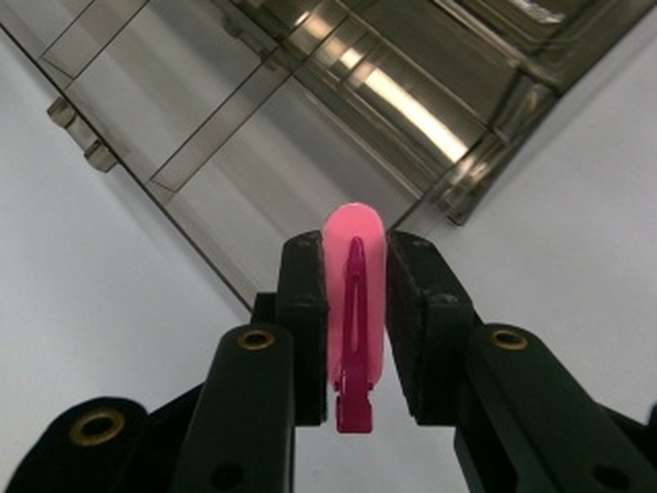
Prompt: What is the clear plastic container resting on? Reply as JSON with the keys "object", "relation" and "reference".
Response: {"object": "clear plastic container", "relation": "on", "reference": "pale surface"}

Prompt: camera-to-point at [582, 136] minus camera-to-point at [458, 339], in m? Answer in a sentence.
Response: The depth offset of the point at [582, 136] relative to the point at [458, 339] is 0.110 metres.

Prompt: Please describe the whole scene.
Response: Two black gripper fingers with brass-coloured rings hold a rounded pink object that has a darker magenta strip along it. Beyond them, a transparent, smoky-tinted plastic container sits at an angle on a plain pale surface. Light reflects brightly off part of the container.

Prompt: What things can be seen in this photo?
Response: A black gripper, a small pink object, a see-through plastic container and a pale surface are in view.

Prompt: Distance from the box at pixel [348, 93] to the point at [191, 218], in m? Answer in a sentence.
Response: The distance of the point at [191, 218] from the box at pixel [348, 93] is about 0.090 metres.

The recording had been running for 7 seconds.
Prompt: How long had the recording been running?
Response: The recording had been running for 7 seconds.

